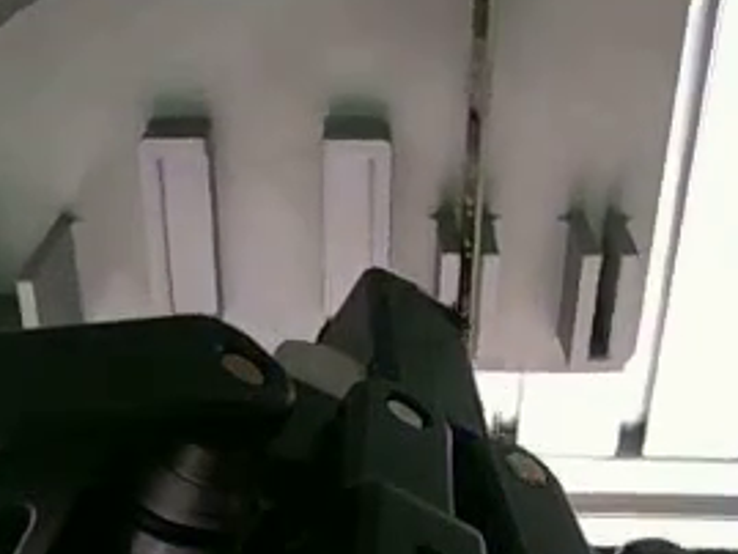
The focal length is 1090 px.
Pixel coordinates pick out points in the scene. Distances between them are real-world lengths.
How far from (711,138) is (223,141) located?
130mm

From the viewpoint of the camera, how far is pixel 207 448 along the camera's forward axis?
109 mm

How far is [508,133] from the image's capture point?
0.955 ft

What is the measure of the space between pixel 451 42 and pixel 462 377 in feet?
0.499

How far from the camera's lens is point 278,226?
302 mm

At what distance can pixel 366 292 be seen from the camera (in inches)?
6.39

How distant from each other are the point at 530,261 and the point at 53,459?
0.738 ft

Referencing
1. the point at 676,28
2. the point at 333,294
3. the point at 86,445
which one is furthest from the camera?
the point at 333,294

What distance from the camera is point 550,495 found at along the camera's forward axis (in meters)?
0.127

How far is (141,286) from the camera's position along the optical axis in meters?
0.311

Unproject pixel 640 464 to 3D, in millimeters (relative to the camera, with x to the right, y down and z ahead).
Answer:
(86, 60, 345)

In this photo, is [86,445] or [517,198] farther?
[517,198]

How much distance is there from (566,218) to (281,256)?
7.9cm

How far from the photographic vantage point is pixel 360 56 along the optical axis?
283 mm

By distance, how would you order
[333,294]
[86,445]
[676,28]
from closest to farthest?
[86,445], [676,28], [333,294]

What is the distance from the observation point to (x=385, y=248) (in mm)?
295

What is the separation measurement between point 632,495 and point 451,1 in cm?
17.1

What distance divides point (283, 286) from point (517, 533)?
20.2 centimetres

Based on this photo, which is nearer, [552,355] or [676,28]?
[676,28]

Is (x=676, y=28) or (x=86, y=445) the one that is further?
(x=676, y=28)

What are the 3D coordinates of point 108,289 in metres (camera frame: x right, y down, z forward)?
(-0.075, 0.004, 0.312)

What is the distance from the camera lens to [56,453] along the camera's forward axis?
94mm

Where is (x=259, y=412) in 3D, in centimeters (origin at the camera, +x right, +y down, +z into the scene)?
(-1.1, 1.4, 11.1)
